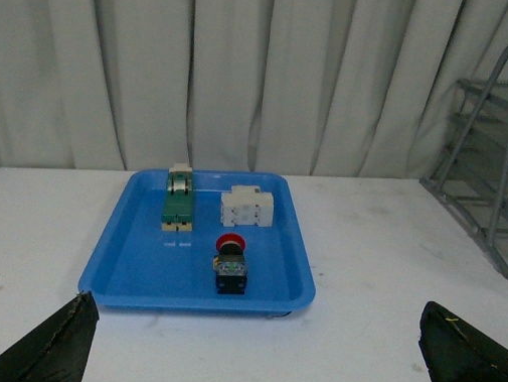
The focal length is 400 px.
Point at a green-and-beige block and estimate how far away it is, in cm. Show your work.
Location: (179, 203)
Edge pixels: (165, 198), (193, 198)
Span in pixels = 193 - 165 = 28 px
Real span ≈ 4.3 cm
Distance from the camera = focal length · real span / span in pixels = 400 · 4.3 / 28 = 61.4 cm
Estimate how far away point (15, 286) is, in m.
0.483
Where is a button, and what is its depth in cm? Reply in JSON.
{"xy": [230, 261], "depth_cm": 47.8}
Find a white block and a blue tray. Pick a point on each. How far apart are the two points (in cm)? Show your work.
White block: pixel (246, 208), depth ≈ 59.1 cm
Blue tray: pixel (142, 273), depth ≈ 50.9 cm
Offset in the image plane ≈ 16.2 cm
Depth offset = 59.1 - 50.9 = 8.2 cm
Straight-line distance = √(offset in the image plane² + depth offset²) = √(16.2² + 8.2²) = 18.2 cm
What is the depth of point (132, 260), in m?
0.531
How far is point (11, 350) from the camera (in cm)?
7.6
